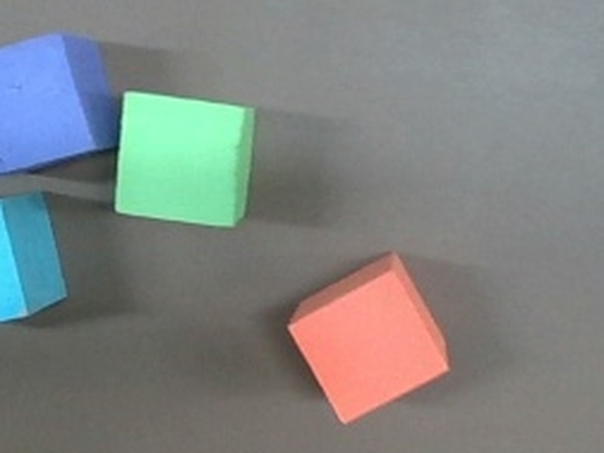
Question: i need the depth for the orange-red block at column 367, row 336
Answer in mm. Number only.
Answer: 469

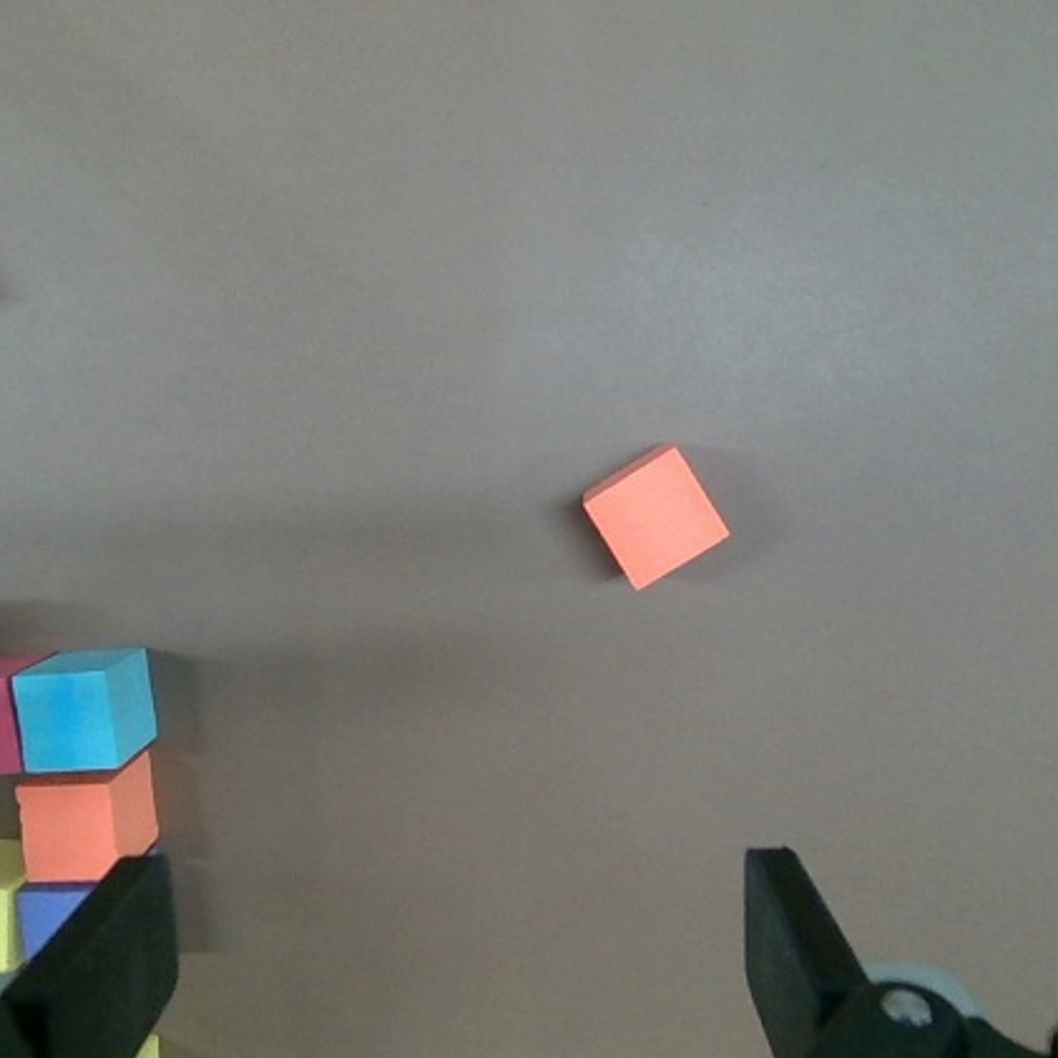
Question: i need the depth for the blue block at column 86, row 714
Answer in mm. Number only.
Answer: 579

